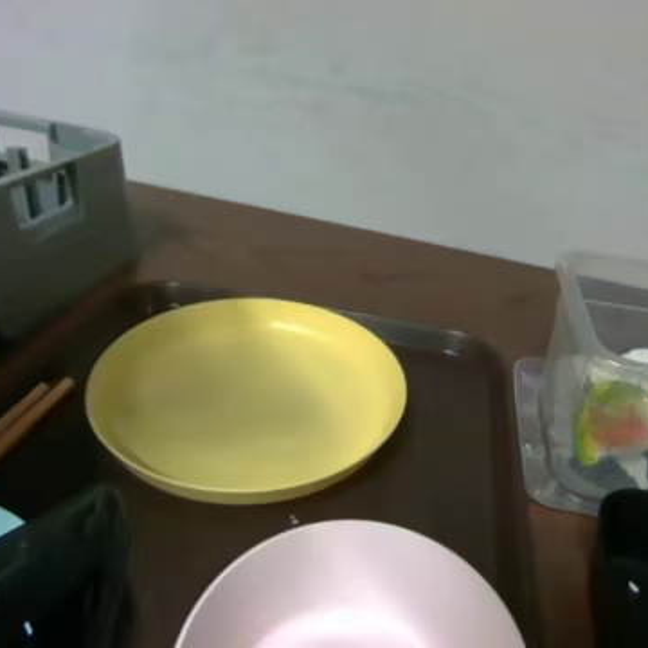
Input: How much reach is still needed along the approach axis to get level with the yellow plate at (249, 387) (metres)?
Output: 0.248 m in the pointing direction.
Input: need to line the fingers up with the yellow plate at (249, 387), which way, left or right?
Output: That's left.
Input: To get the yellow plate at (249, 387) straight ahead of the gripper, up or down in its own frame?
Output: Move down.
